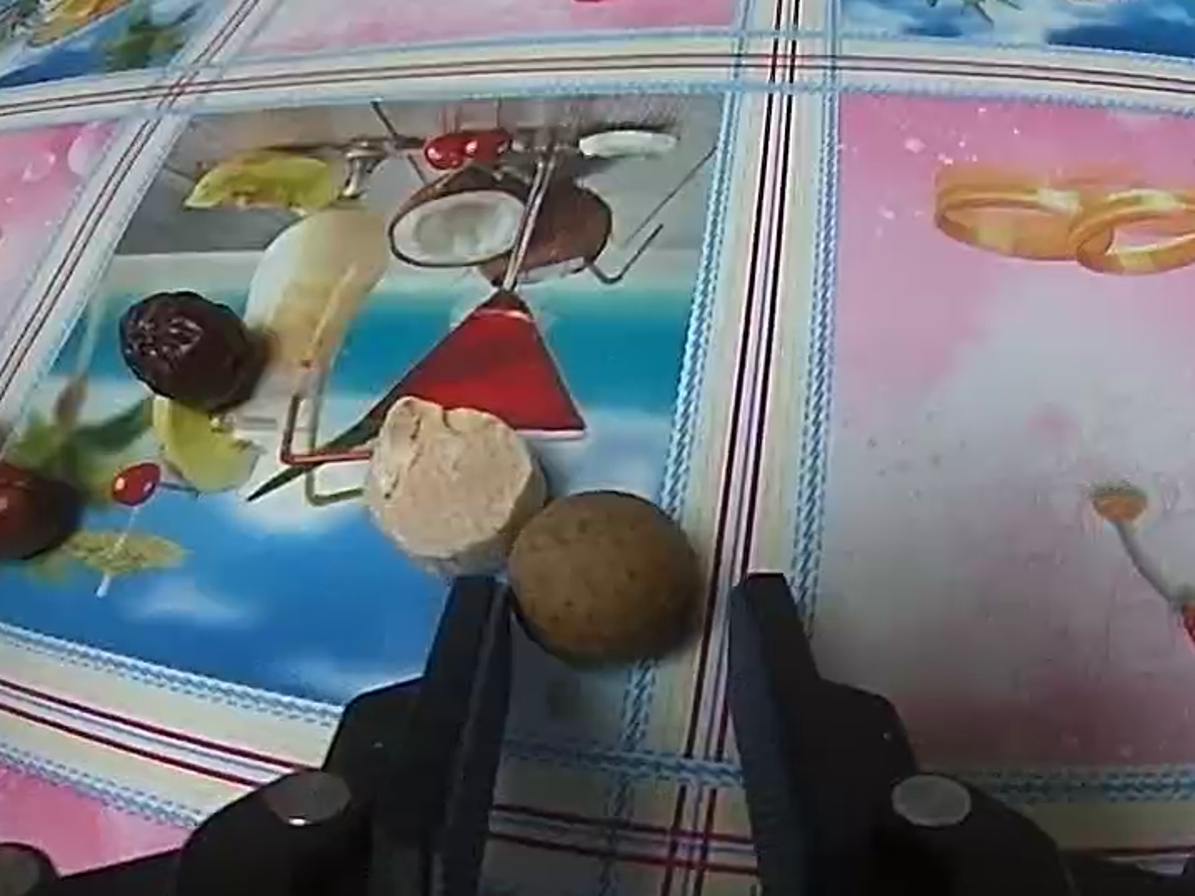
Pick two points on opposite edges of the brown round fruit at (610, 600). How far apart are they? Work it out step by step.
Actual size ≈ 2.2 cm
Edge pixels: (591, 492), (622, 666)
Size in pixels = √((622 − 591)² + (666 − 492)²) = 177 px
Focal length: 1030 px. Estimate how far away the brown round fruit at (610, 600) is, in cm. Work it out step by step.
Depth = focal length × actual size ÷ size in pixels = 1030 × 2.2 ÷ 177 = 12.8 cm
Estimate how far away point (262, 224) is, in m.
0.196
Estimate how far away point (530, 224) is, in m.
0.184
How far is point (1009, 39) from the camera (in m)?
0.202
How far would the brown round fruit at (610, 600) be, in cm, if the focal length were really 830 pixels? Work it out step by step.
Depth = focal length × actual size ÷ size in pixels = 830 × 2.2 ÷ 177 = 10.3 cm
